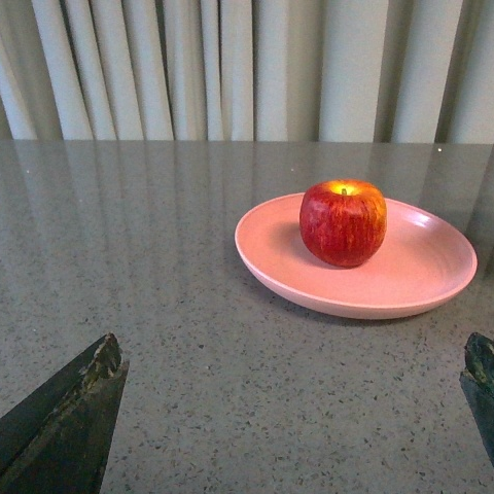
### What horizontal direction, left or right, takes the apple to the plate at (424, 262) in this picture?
Right

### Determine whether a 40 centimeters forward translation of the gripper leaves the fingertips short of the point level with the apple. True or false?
False

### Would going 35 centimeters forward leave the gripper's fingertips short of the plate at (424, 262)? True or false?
False

